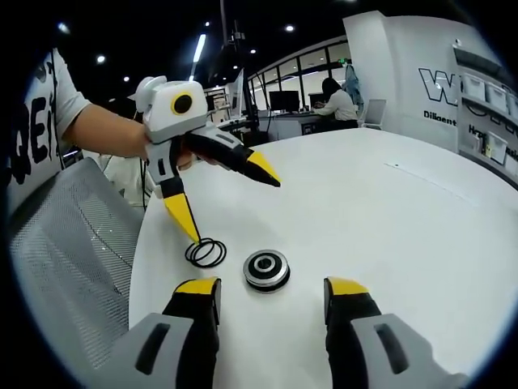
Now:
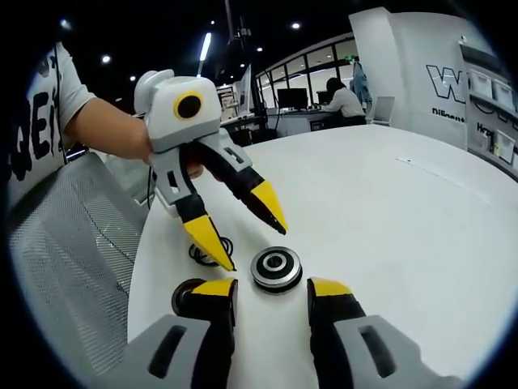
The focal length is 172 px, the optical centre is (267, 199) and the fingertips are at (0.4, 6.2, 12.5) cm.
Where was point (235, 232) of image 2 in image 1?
[228, 235]
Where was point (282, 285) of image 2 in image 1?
[271, 284]
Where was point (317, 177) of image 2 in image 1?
[307, 181]
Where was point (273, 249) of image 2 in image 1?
[263, 251]
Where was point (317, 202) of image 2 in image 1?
[306, 206]
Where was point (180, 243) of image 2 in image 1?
[177, 245]
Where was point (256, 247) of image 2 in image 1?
[248, 250]
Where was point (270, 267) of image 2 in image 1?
[261, 268]
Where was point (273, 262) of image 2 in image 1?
[263, 263]
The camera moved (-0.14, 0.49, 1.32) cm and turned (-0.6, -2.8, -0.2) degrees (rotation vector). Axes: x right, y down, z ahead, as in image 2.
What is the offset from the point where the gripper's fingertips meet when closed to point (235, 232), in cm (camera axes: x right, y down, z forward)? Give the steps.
Same point in image 1: (228, 235)
Lens distortion: small
With the camera's turn undone = (228, 235) rotated by (0.6, 2.8, 0.2) degrees = (237, 233)
Parallax in x = 237 - 235 = 2 px, too small to triangulate
Depth by eye: about 21.3 cm
Right of the camera: about -4.1 cm
Down from the camera: about 4.2 cm
From the fingertips = (right, down, depth) - fingertips = (-4.1, 4.2, 21.3) - (0.4, 6.2, 12.5) = (-4.5, -2.0, 8.8) cm
If I closed now, would that point be between the fingertips? no
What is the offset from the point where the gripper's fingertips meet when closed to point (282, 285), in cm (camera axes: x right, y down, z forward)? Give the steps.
Same point in image 1: (271, 284)
Lens distortion: small
With the camera's turn undone = (271, 284) rotated by (0.6, 2.8, 0.2) degrees = (279, 282)
Parallax in x = 279 - 282 = -3 px, too small to triangulate
Depth by eye: about 12.5 cm
Right of the camera: about 1.2 cm
Down from the camera: about 6.9 cm
From the fingertips = (right, down, depth) - fingertips = (1.2, 6.9, 12.5) - (0.4, 6.2, 12.5) = (0.8, 0.7, 0.0) cm
If I closed now, would that point be between the fingertips? yes
